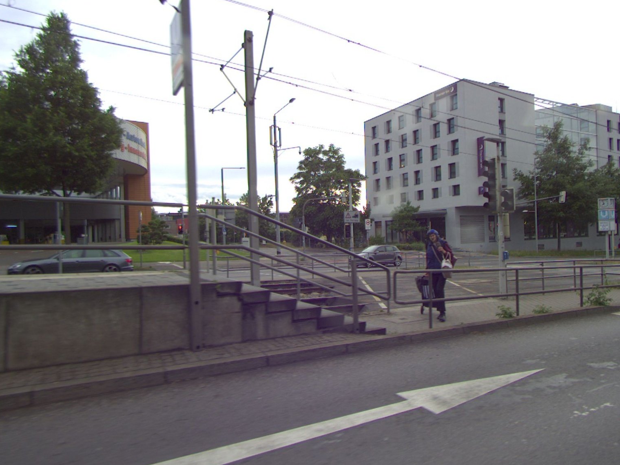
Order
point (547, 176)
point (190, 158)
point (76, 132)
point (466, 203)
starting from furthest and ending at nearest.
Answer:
point (466, 203), point (547, 176), point (76, 132), point (190, 158)

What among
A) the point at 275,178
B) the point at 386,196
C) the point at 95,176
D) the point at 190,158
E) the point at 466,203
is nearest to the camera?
the point at 190,158

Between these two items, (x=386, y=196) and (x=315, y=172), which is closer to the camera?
(x=315, y=172)

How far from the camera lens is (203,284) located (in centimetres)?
483

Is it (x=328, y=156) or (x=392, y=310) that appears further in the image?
(x=328, y=156)

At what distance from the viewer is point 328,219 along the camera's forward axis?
53.4m

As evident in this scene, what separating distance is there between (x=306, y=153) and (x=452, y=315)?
5035cm

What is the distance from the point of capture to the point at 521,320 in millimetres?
6979

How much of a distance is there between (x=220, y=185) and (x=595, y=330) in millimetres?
46029

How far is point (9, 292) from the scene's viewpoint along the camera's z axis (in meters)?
3.84

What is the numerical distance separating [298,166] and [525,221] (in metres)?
31.3

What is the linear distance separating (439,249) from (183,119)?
515 cm

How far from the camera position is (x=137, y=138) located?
53091 millimetres

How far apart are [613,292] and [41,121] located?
25.1m

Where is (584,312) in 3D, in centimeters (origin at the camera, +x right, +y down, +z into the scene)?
(536, 150, 784)

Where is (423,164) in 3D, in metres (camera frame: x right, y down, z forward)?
(16.12, -9.22, 56.95)

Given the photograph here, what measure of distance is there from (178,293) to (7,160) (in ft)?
72.7

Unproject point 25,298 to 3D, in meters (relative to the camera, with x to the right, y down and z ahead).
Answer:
(-2.78, 0.62, 3.92)

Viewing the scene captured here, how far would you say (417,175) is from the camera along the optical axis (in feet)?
190

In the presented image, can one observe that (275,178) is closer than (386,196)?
Yes

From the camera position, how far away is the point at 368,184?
68.2m

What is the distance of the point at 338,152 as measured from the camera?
57036mm

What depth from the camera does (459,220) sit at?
53.4 metres
